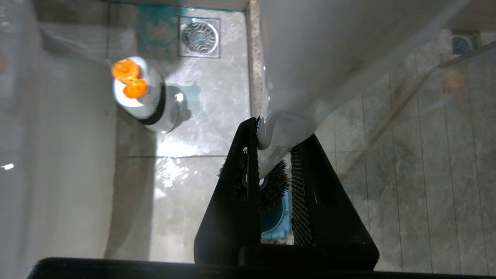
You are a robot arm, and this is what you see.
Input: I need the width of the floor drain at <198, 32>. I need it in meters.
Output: Approximately 0.095 meters.
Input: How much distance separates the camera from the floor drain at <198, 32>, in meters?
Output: Approximately 0.615 meters.
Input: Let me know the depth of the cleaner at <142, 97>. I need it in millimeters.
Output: Approximately 334 millimeters.
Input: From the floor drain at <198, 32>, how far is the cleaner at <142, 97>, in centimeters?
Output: Approximately 34.7 centimeters.
